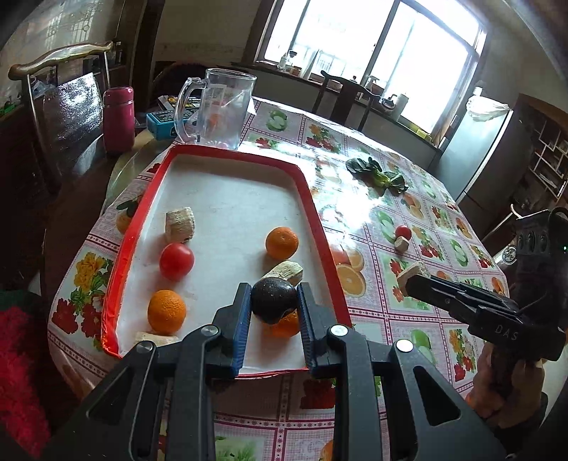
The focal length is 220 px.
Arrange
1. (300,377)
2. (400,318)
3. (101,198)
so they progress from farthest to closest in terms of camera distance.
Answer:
(101,198), (400,318), (300,377)

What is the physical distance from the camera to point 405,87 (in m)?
1.282

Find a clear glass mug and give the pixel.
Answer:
[218, 108]

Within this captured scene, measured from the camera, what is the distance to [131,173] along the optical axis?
10.76 inches

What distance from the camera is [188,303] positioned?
176mm

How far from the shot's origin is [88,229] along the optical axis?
214mm

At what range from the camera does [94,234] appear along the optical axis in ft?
0.612

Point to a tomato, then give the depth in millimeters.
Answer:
(176,261), 175 millimeters

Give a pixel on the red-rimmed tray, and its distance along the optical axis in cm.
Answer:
(312, 213), 28.4 cm

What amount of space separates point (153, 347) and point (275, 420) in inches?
5.17

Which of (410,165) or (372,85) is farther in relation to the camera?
(372,85)

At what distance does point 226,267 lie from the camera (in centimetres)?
21.5

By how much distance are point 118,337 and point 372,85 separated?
6.325 feet

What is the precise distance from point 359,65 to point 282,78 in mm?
674

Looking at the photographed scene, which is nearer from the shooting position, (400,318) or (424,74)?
(400,318)

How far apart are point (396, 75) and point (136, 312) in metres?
2.086

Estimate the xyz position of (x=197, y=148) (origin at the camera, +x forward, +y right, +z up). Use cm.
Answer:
(30.6, -11.7, 13.0)

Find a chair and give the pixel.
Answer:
(60, 106)

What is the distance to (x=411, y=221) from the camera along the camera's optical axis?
0.420 meters

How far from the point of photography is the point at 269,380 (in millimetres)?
152

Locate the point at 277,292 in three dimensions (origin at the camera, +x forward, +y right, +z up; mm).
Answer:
(118, 2, -33)

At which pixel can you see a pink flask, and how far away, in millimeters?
[119,119], 296 millimeters

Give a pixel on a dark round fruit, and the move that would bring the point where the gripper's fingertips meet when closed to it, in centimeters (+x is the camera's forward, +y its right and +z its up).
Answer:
(273,301), offset (-1.5, 0.1, -0.3)
